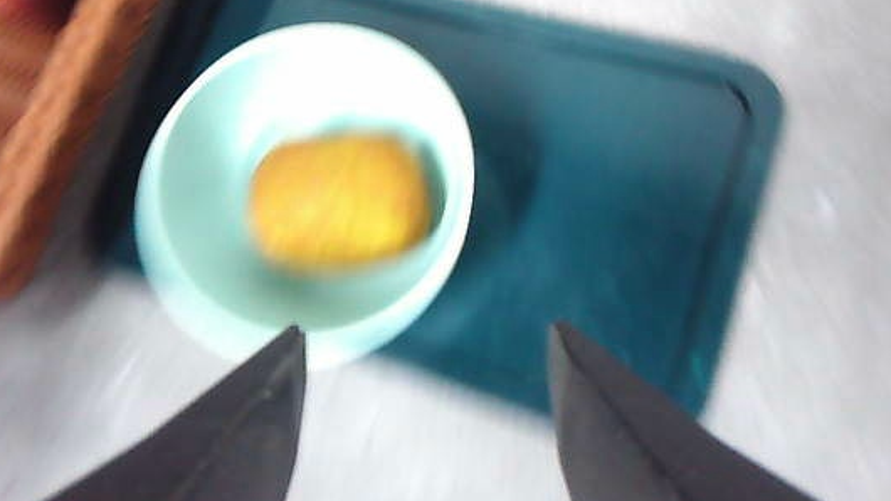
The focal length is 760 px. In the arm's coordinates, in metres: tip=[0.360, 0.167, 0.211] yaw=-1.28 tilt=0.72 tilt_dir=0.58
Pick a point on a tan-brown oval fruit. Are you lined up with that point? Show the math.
Tan-brown oval fruit: pixel (340, 200)
Going straight down, the gripper lands at: (534, 388)
Error right in the picture ≈ -0.063 m
Error up in the picture ≈ 0.063 m
Picture right, in the arm's axes = (cos(yaw), sin(yaw)) = (cos(-1.28), sin(-1.28)) = (0.287, -0.958)
Picture up, in the arm's axes = (-sin(yaw), cos(yaw)) = (0.958, 0.287)
Move = error right × picture right + error up × picture up = -0.063 × (0.287, -0.958) + 0.063 × (0.958, 0.287) = (0.042, 0.078) m
New position = tip + move = (0.360, 0.167) + (0.042, 0.078) = (0.402, 0.245) m
Distance to move = √(0.042² + 0.078²) = 0.089 m
Lined up (within 0.02 m)? 0.089 ≥ 0.02, so no
